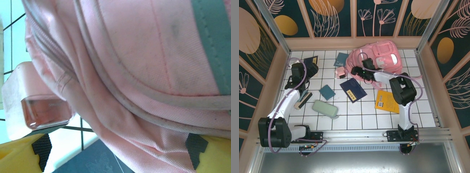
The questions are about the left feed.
(1) Is the pink case at (36,97) positioned to the left or right of the gripper in this frame?
Solution: The pink case at (36,97)? left.
(2) How far away along the pointing direction is the pink case at (36,97) from the gripper fingertips?
Solution: That'd be 5.7 cm.
